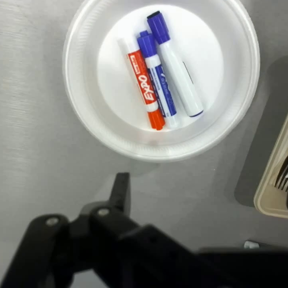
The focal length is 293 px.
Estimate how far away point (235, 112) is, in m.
0.358
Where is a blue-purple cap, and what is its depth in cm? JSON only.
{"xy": [159, 28], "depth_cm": 32.3}
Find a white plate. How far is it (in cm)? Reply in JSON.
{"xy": [158, 150], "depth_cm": 38.5}
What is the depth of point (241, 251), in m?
0.097
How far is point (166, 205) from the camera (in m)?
0.451
